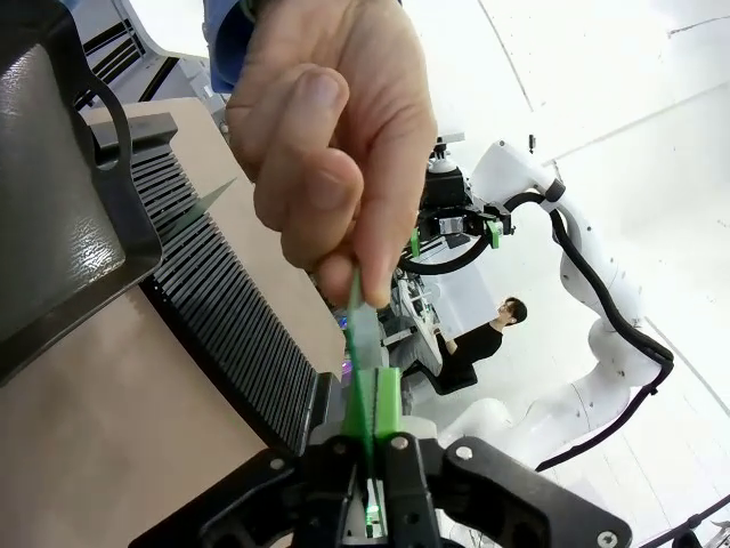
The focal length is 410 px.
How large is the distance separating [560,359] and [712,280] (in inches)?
68.07

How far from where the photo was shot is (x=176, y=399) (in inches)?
14.17

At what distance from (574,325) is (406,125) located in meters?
4.266

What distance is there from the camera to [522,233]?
4264 millimetres

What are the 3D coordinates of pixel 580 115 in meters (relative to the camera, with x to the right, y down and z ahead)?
(2.155, -1.647, 3.539)

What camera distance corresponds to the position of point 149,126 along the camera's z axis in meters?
0.433

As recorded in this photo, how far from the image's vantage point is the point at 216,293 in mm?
473

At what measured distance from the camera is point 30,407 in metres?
0.209

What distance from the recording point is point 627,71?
3.208 metres

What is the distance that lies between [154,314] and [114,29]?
5.717ft

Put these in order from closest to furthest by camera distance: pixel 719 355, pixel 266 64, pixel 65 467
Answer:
1. pixel 266 64
2. pixel 65 467
3. pixel 719 355

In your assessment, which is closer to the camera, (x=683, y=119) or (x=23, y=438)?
(x=23, y=438)

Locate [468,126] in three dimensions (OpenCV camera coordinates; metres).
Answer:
(0.987, -1.476, 3.700)

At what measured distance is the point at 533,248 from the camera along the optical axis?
14.197ft

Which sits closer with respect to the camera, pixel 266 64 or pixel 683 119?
pixel 266 64

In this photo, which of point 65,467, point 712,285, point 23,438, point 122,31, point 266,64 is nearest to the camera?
point 266,64

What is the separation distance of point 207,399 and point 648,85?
470.2cm

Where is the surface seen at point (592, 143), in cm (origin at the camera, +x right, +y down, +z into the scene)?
(233.4, -140.5, 364.7)

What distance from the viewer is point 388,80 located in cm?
15.2

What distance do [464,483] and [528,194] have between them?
2.036 ft

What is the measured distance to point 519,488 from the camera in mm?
92

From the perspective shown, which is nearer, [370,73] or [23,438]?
[370,73]

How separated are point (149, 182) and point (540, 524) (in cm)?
48.8
